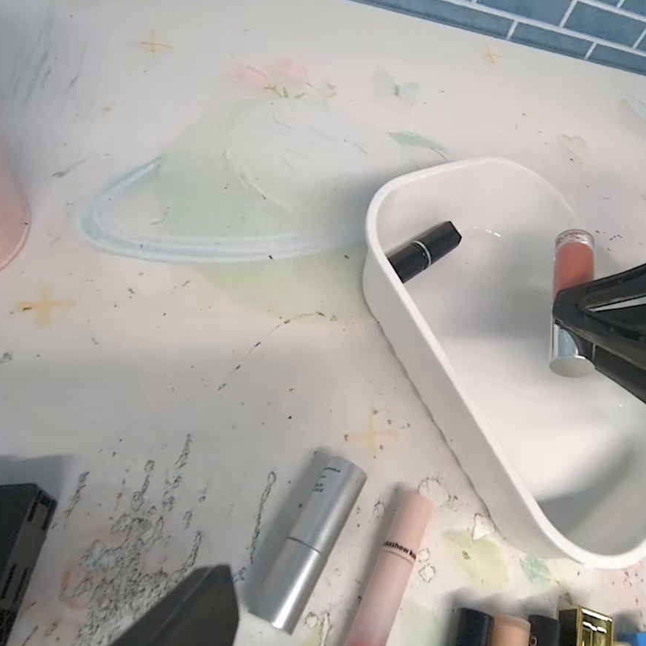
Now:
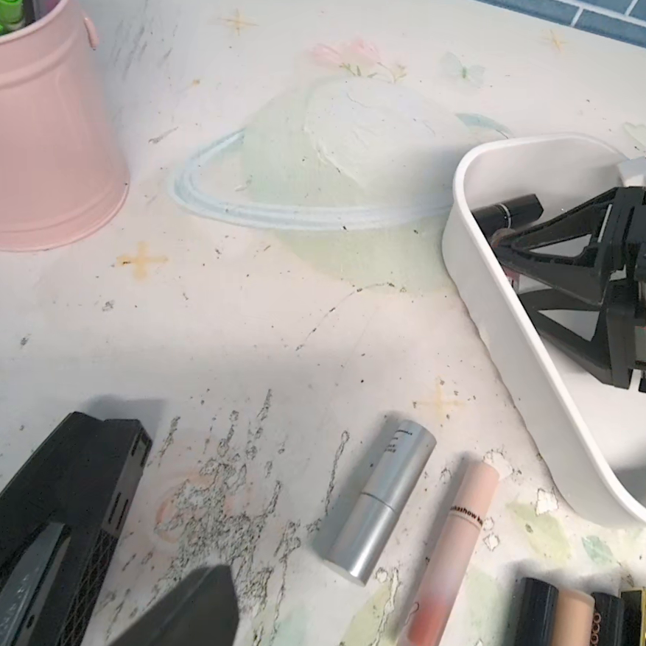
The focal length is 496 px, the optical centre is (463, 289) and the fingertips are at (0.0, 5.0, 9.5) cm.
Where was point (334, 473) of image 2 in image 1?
[260, 518]
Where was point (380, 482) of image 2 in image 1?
[306, 525]
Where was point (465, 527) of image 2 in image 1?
[398, 563]
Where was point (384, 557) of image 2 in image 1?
[314, 601]
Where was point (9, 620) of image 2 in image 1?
out of view
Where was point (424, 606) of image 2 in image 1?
out of view
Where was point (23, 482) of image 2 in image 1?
out of view
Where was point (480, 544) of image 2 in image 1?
[415, 577]
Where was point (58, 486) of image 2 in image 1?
out of view
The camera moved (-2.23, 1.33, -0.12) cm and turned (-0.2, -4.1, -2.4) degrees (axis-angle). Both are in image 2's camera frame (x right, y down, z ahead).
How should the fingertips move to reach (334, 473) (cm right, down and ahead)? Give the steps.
Match in image 1: (260, 518)
Lens distortion: small
Corrected for the turn = (260, 518) rotated by (0.2, 4.1, 2.4) degrees = (292, 502)
Shift in x = 292 - 334 = -42 px
Pixels from centre = 292 - 463 = -171 px
Depth = (focal length · move right - pixels from centre · move ahead) / shift = (496 · (-2.23) - (-171) · (-0.12)) / (-42) = (-1106.08 - 20.52) / (-42) = -1126.6 / (-42) = 26.8 cm
Right of the camera ≈ -7.0 cm
Down from the camera ≈ 9.3 cm
From the fingertips = (right, down, depth) - fingertips = (-7.0, 9.3, 26.8) - (0.0, 5.0, 9.5) = (-7.0, 4.3, 17.3) cm
Is that point where the fingertips would close? no
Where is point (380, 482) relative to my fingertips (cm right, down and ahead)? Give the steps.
Match in image 1: (306, 525)
Lens distortion: small
Corrected for the turn = (306, 525) rotated by (0.2, 4.1, 2.4) degrees = (335, 512)
Shift in x = 335 - 380 = -45 px
Pixels from centre = 335 - 463 = -128 px
Depth = (focal length · move right - pixels from centre · move ahead) / shift = (496 · (-2.23) - (-128) · (-0.12)) / (-45) = (-1106.08 - 15.36) / (-45) = -1121.44 / (-45) = 24.9 cm
Right of the camera ≈ -4.2 cm
Down from the camera ≈ 9.0 cm
From the fingertips = (right, down, depth) - fingertips = (-4.2, 9.0, 24.9) - (0.0, 5.0, 9.5) = (-4.2, 4.0, 15.4) cm
Is that point where the fingertips would close? no
